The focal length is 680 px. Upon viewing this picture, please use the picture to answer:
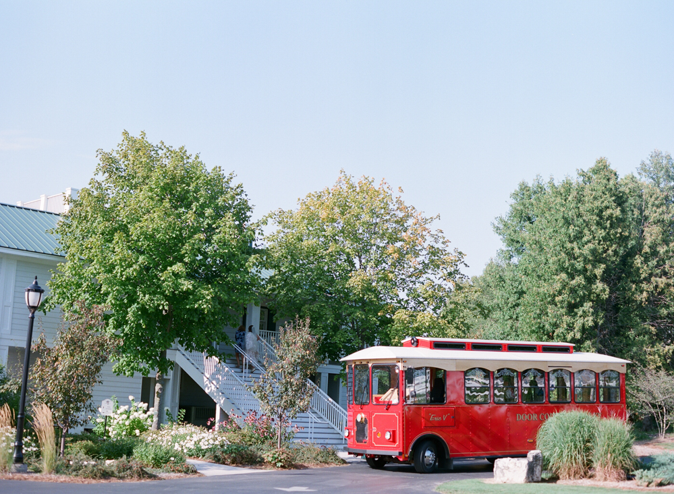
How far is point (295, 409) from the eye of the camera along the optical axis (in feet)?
60.1

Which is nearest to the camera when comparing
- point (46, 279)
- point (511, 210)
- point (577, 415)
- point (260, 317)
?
point (577, 415)

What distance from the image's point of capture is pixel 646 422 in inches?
1419

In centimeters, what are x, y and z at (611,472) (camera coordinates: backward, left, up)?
(-1388, -559, -459)

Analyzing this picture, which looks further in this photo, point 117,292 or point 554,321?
point 554,321

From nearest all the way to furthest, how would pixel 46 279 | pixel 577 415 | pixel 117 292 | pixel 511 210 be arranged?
pixel 577 415, pixel 117 292, pixel 46 279, pixel 511 210

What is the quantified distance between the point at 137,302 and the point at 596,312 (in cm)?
2225

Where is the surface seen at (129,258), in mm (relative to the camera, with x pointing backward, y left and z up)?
(-19484, 5936, -318)

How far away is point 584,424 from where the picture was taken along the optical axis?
14508 millimetres

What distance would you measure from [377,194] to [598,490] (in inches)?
614

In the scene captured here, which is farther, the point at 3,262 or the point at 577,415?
the point at 3,262

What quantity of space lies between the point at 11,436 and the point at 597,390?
15432 mm

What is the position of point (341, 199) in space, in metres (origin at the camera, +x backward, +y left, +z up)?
(-26.20, -0.16, 1.83)

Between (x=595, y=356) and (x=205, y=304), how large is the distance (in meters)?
11.6

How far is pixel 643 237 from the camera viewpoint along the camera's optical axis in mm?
38344

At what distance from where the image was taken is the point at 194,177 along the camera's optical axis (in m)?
22.1

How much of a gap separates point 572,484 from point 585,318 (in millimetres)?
19683

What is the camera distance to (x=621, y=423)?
14.4 metres

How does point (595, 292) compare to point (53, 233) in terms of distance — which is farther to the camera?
point (595, 292)

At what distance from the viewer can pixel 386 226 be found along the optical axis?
26.1m

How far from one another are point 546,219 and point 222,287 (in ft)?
69.6

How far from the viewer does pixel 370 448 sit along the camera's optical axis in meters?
17.4

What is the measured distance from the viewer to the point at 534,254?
116 ft
